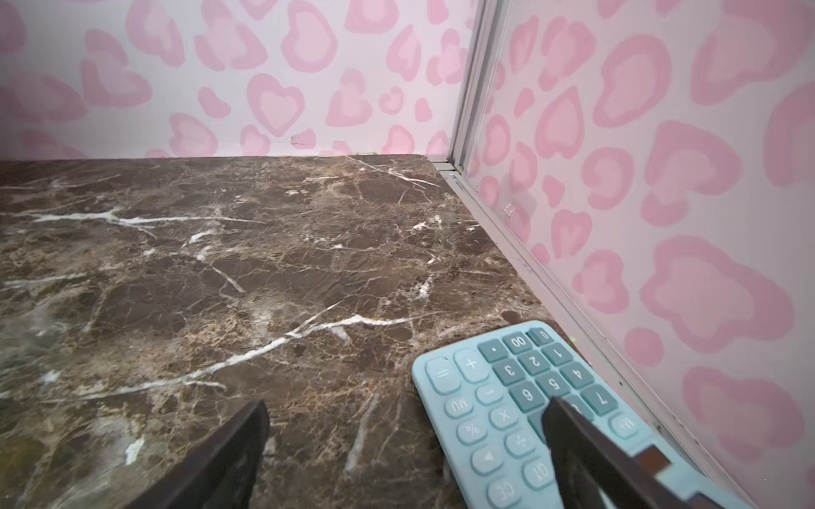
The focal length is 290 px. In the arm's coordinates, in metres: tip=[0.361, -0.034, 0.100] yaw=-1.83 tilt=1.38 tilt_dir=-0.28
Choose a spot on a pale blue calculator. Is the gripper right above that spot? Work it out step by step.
Pale blue calculator: pixel (488, 382)
Going straight down, the gripper lands at: (389, 503)
Error right in the picture ~ 0.060 m
Error up in the picture ~ 0.055 m
Picture right, in the arm's axes = (cos(yaw), sin(yaw)) = (cos(-1.83), sin(-1.83)) = (-0.256, -0.967)
Picture up, in the arm's axes = (-sin(yaw), cos(yaw)) = (0.967, -0.256)
Move = error right * picture right + error up * picture up = 0.060 * (-0.256, -0.967) + 0.055 * (0.967, -0.256) = (0.038, -0.072) m
New position = tip + move = (0.361, -0.034) + (0.038, -0.072) = (0.399, -0.106) m
Length of the move = sqrt(0.038**2 + (-0.072)**2) = 0.081 m
Lined up (within 0.02 m)? 0.081 >= 0.02, so no
